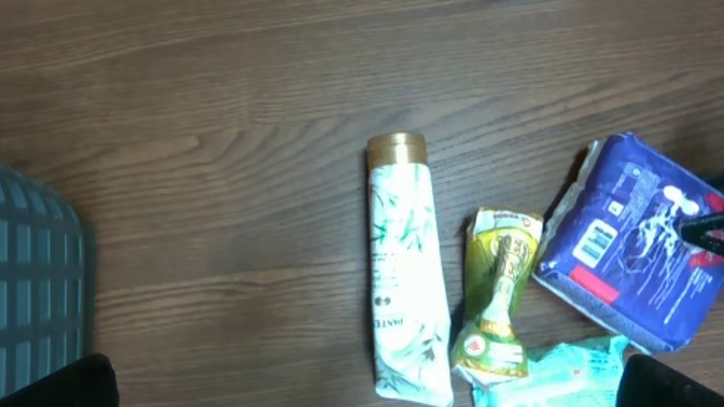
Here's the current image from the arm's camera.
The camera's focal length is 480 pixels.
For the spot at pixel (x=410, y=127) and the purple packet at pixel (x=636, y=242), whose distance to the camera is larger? The spot at pixel (x=410, y=127).
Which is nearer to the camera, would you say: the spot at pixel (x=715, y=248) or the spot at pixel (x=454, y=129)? The spot at pixel (x=715, y=248).
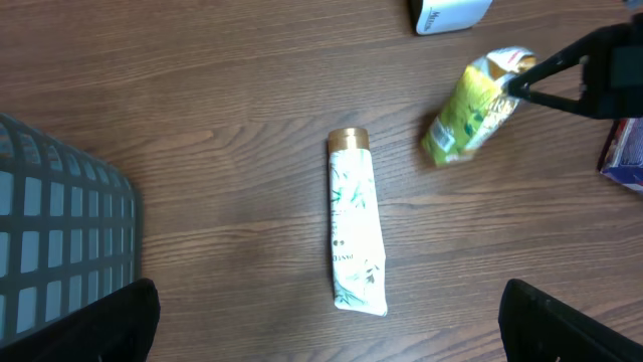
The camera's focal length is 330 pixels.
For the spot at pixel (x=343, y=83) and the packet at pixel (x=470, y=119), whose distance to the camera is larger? The spot at pixel (x=343, y=83).
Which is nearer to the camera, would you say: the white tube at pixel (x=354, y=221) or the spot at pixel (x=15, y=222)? The spot at pixel (x=15, y=222).
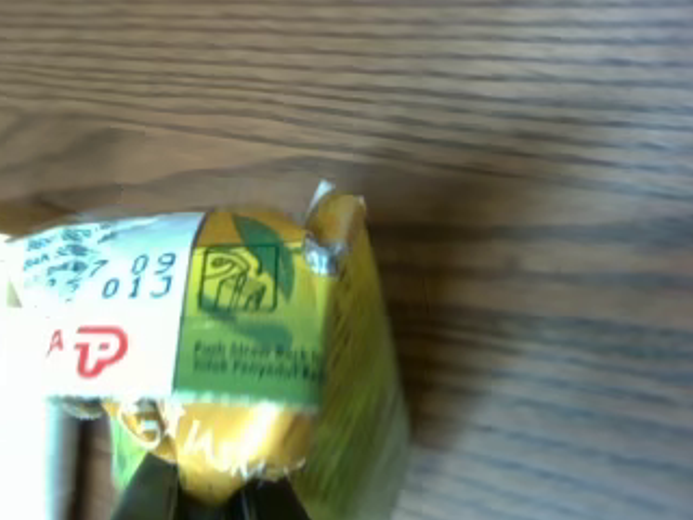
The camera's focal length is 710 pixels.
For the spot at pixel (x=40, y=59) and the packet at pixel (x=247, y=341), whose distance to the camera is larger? The spot at pixel (x=40, y=59).
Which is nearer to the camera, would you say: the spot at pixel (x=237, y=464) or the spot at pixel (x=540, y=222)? The spot at pixel (x=237, y=464).
